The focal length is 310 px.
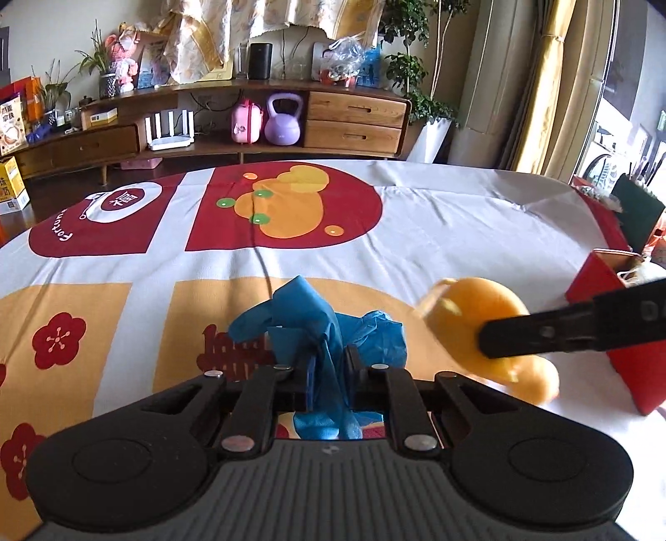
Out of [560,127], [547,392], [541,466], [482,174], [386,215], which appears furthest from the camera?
[560,127]

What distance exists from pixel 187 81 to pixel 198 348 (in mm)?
1638

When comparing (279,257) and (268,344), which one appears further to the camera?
(279,257)

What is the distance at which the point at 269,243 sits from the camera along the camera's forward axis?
278mm

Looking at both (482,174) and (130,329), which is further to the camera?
(482,174)

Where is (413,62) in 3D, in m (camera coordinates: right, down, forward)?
(0.446, -1.143, 1.329)

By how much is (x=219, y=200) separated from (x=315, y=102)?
47.75 inches

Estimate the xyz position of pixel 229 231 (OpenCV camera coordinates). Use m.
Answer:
(-0.096, -0.043, 0.286)

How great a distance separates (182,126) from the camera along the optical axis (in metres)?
1.361

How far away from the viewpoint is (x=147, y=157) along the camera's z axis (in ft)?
4.214

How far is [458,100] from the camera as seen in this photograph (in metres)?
1.518

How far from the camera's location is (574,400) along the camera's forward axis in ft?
0.572

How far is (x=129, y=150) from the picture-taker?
1226 mm

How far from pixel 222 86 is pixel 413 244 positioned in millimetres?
1384

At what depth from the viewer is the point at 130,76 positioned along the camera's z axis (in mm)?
1162

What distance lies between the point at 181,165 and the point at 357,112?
956 mm

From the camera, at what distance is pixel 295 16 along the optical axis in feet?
3.731

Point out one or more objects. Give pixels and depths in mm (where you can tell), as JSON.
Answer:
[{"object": "wooden sideboard", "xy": [250, 125], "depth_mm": 1320}, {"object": "duck", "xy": [470, 312], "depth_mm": 134}, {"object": "crumpled blue gloves", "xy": [321, 329], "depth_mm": 144}, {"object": "patterned tablecloth", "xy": [437, 233], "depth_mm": 332}, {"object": "red box", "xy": [602, 287]}, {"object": "purple kettlebell", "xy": [284, 121], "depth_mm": 1345}]
